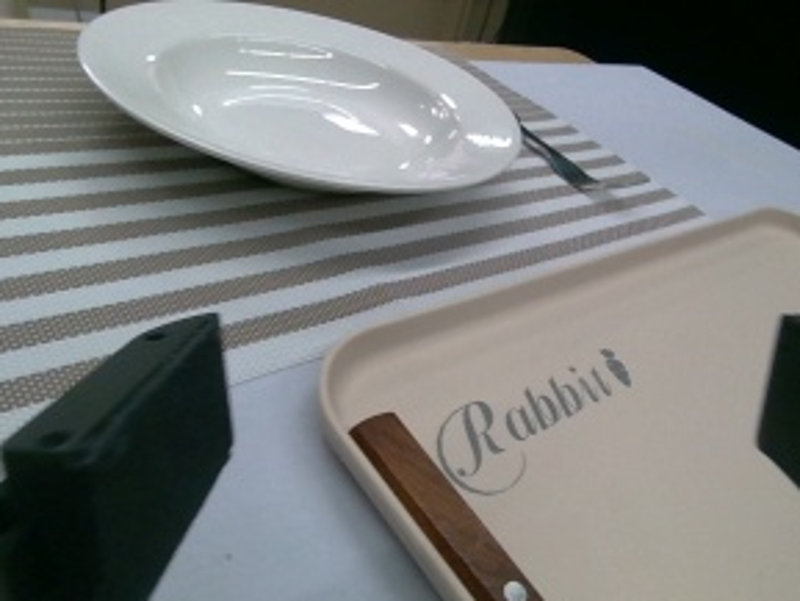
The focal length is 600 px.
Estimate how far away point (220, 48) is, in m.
0.327
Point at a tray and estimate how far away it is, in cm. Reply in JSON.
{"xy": [690, 566], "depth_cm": 17.9}
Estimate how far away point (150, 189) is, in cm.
25.2
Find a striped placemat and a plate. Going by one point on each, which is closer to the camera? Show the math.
Striped placemat: at (51, 231), depth: about 21.6 cm
Plate: at (283, 90), depth: about 34.4 cm
Compare the depths: 21.6 < 34.4
Closer: striped placemat
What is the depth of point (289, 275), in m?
0.234
